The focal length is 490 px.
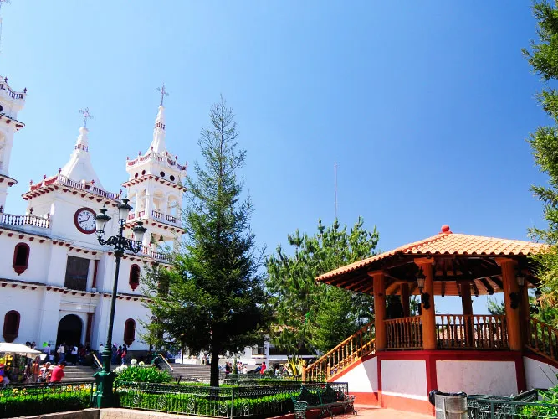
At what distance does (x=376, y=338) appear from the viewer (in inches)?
621

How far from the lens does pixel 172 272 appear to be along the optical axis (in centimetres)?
1584

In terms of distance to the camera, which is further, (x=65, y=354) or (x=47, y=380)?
(x=65, y=354)

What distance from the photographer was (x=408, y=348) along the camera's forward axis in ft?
47.7

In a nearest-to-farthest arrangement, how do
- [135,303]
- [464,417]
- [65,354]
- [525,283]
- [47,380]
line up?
1. [464,417]
2. [525,283]
3. [47,380]
4. [65,354]
5. [135,303]

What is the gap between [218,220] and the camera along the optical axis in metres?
16.2

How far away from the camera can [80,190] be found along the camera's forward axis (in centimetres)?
3510

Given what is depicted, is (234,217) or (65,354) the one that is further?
(65,354)

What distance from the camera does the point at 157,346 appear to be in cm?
1557

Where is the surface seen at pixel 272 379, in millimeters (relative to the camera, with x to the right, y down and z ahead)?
(-274, 6593, 18910)

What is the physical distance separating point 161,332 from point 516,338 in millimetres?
10392

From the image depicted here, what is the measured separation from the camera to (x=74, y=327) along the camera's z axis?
34243 millimetres

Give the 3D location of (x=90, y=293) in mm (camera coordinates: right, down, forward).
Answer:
(-13729, 6133, 34624)

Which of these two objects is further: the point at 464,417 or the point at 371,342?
the point at 371,342

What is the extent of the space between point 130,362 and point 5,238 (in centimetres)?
1148

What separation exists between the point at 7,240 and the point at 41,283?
11.7 ft

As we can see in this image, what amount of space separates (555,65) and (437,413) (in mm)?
7974

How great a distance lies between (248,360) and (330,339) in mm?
22637

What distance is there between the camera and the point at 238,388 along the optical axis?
37.2 feet

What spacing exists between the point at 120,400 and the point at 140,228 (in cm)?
490

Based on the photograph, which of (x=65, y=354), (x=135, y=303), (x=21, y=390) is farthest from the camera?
(x=135, y=303)

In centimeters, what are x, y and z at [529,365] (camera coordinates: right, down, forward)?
(656, 411, 1320)

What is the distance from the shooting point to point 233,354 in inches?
640
